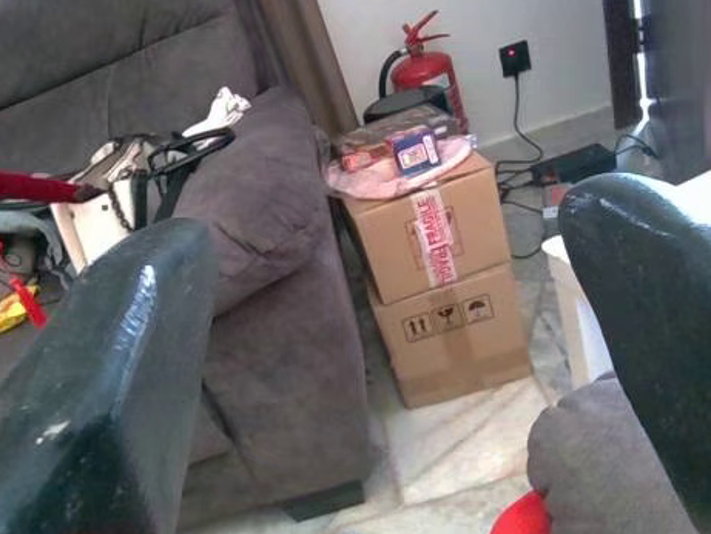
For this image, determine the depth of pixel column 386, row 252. 99 cm or so.
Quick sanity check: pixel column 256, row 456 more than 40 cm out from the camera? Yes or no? yes
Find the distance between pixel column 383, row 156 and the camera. 107 cm, roughly.
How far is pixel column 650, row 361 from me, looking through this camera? Somewhere near 8 cm.
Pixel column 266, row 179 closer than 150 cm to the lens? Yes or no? yes
